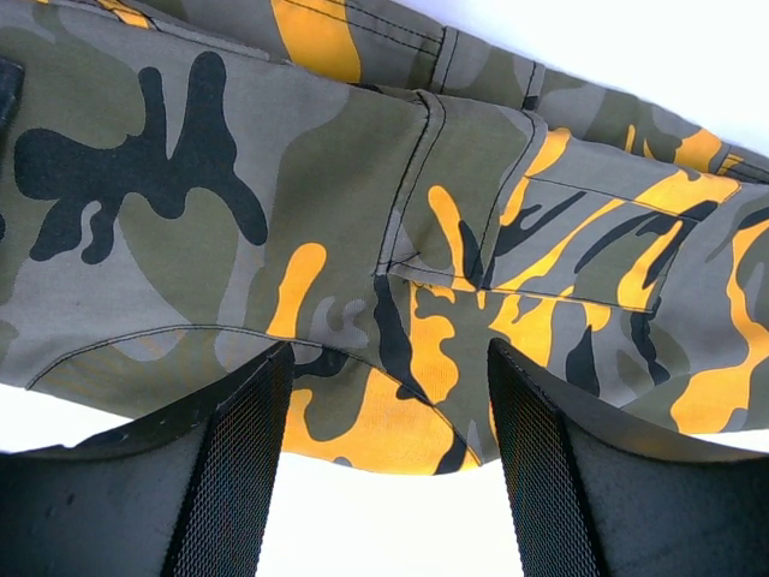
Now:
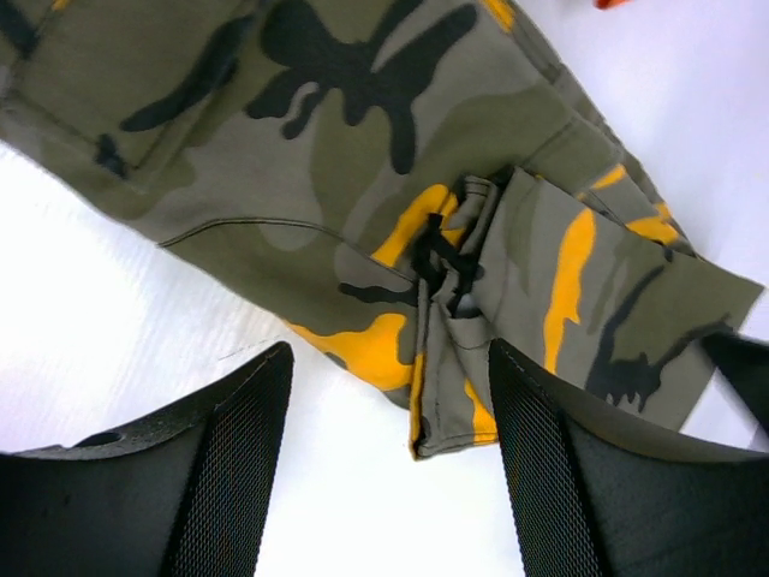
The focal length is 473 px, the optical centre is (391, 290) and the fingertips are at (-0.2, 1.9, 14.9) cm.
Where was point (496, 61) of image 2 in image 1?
[285, 96]
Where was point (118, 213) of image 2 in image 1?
out of view
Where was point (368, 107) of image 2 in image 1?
[185, 193]
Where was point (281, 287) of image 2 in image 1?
[155, 398]
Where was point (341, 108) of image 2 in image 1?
[151, 208]
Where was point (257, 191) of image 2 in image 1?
[92, 319]
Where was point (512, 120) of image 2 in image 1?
[354, 145]
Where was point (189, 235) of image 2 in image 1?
[42, 374]
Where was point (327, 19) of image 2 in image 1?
[78, 135]
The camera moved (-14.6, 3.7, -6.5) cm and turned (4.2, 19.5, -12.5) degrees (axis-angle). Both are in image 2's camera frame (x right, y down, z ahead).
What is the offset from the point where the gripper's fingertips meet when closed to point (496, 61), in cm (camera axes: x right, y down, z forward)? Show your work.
Same point in image 1: (285, 96)
Lens distortion: small
Without the rotation = (285, 96) rotated by (-4.2, -19.5, 12.5) degrees = (151, 75)
Disparity in x = 151 − 496 = -345 px
Pixels from centre = 151 − 391 = -240 px
Depth = (focal length × move right − pixels from centre × move ahead) / disparity = (473 × (-14.6) − (-240) × (-6.5)) / (-345) = (-6905.8 − 1560) / (-345) = -8465.8 / (-345) = 24.5 cm
Right of the camera ≈ 5.6 cm
Down from the camera ≈ -12.0 cm
From the fingertips = (right, down, depth) − fingertips = (5.6, -12.0, 24.5) − (-0.2, 1.9, 14.9) = (5.8, -13.9, 9.6) cm
Between the fingers? no
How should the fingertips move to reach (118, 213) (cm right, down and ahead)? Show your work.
Same point in image 1: out of view, so can't triangulate
Estimated depth ≈ 20.3 cm
Right of the camera ≈ -11.9 cm
Down from the camera ≈ -3.4 cm
From the fingertips = (right, down, depth) − fingertips = (-11.9, -3.4, 20.3) − (-0.2, 1.9, 14.9) = (-11.7, -5.3, 5.4) cm
Between the fingers? no
